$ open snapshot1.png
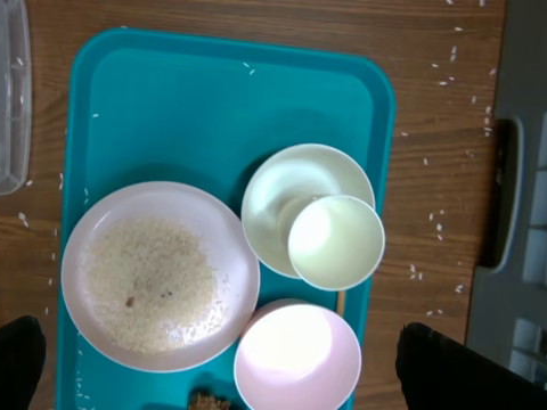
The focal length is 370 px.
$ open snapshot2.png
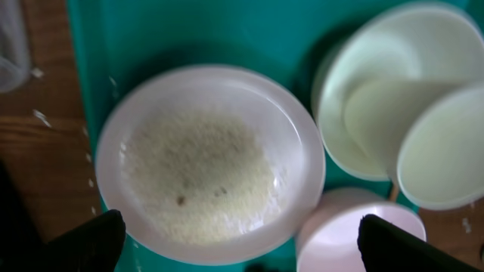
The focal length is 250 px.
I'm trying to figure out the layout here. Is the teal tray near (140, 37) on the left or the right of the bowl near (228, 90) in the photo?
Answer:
Left.
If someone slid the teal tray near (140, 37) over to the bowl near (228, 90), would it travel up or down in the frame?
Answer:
Down.
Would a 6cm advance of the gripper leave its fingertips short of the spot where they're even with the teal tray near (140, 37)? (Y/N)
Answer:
Y.
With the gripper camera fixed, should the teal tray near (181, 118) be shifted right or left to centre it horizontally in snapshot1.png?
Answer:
Right.
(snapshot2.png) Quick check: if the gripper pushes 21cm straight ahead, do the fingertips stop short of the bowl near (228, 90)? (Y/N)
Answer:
N.
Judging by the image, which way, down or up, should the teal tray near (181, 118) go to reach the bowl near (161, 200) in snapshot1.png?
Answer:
Down.
